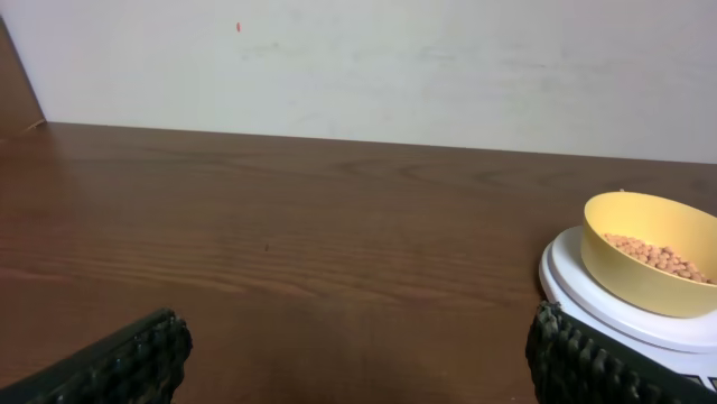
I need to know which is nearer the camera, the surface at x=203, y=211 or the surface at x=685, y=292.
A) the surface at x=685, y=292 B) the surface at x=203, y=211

A

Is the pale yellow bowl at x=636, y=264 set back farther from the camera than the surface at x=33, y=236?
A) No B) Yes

A

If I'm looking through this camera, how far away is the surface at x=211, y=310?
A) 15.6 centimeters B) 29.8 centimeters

B

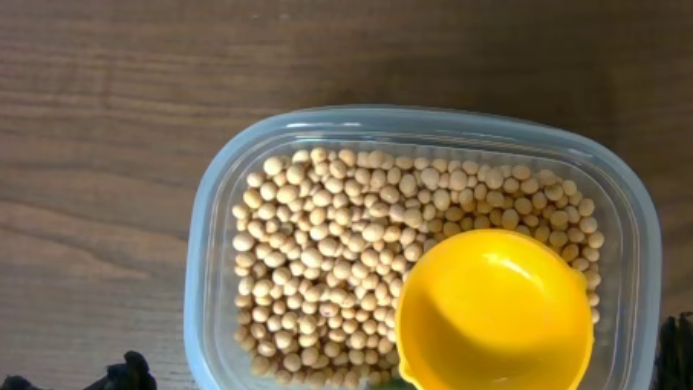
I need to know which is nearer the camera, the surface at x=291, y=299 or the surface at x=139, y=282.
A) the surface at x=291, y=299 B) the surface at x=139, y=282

A

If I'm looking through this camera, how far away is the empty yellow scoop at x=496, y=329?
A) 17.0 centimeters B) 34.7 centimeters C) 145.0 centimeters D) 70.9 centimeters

A

